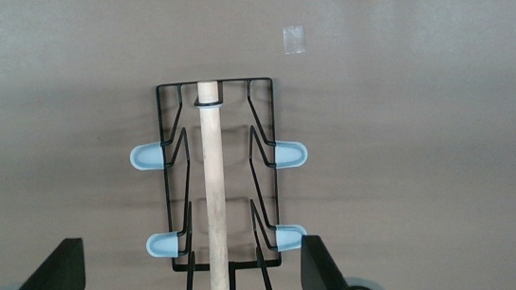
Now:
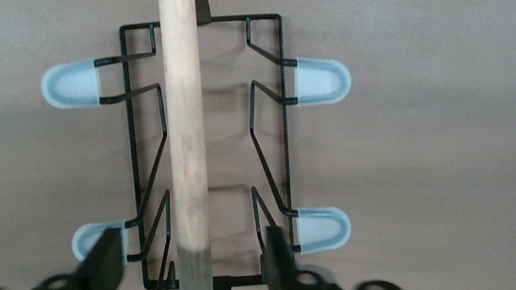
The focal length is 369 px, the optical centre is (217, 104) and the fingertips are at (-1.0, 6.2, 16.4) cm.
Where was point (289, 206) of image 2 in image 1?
[277, 212]
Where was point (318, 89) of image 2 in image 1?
[288, 158]
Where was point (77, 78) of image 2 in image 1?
[150, 152]
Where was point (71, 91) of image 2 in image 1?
[147, 160]
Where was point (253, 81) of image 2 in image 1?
[251, 126]
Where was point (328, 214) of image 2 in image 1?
[294, 229]
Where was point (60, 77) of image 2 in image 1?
[140, 152]
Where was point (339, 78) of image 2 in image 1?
[300, 152]
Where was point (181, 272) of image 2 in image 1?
[212, 271]
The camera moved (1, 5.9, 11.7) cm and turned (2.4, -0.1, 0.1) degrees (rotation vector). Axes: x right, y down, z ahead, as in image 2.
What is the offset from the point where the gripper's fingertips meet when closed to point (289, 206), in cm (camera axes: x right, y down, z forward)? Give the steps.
In image 1: (277, 212)
Lens distortion: small
Corrected for the turn = (277, 212) rotated by (-2.4, 0.1, -0.1) degrees = (279, 229)
Disparity in y = 229 - 206 = 23 px
Pixels from centre = 229 - 104 = 125 px
Depth = (focal length × move down - pixels from centre × move ahead) / disparity = (369 × 5.9 - 125 × 11.7) / 23 = (2177.1 - 1462.5) / 23 = 714.6 / 23 = 31.1 cm
Right of the camera = (x - centre x) × depth / focal length = (289 - 217) × 31.1 / 369 = 6.1 cm
Down from the camera = (y - centre y) × depth / focal length = (206 - 104) × 31.1 / 369 = 8.6 cm
Offset = (right, down, depth) - fingertips = (6.1, 8.6, 31.1) - (-1.0, 6.2, 16.4) = (7.1, 2.4, 14.7) cm
Between the fingers? no
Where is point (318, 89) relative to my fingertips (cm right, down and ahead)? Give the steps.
In image 1: (288, 158)
Lens distortion: small
Corrected for the turn = (288, 158) rotated by (-2.4, 0.1, -0.1) degrees = (289, 174)
Disparity in y = 174 - 89 = 85 px
Pixels from centre = 174 - 104 = 70 px
Depth = (focal length × move down - pixels from centre × move ahead) / disparity = (369 × 5.9 - 70 × 11.7) / 85 = (2177.1 - 819) / 85 = 1358.1 / 85 = 16.0 cm
Right of the camera = (x - centre x) × depth / focal length = (318 - 217) × 16.0 / 369 = 4.4 cm
Down from the camera = (y - centre y) × depth / focal length = (89 - 104) × 16.0 / 369 = -0.7 cm
Offset = (right, down, depth) - fingertips = (4.4, -0.7, 16.0) - (-1.0, 6.2, 16.4) = (5.4, -6.9, -0.4) cm
Between the fingers? no
